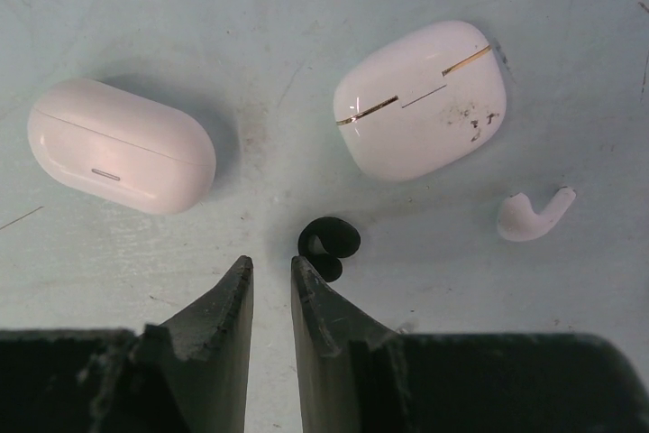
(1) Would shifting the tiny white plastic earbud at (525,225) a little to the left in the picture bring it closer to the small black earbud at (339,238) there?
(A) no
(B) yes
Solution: (B) yes
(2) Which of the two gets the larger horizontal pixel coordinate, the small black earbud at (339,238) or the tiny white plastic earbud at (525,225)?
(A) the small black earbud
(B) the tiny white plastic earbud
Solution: (B) the tiny white plastic earbud
